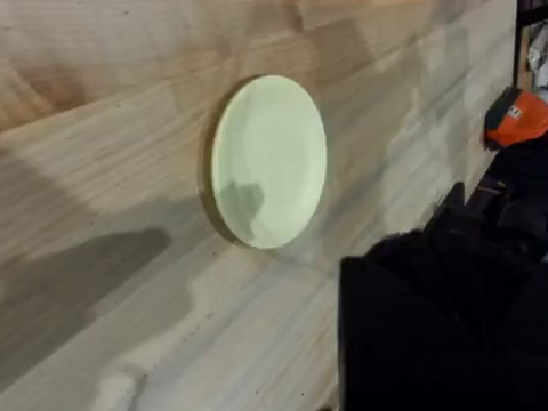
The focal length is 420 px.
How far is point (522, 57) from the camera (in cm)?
181.5
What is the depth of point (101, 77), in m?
0.184
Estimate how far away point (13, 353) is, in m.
0.169
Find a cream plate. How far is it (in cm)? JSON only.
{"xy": [268, 154], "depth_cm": 28.1}
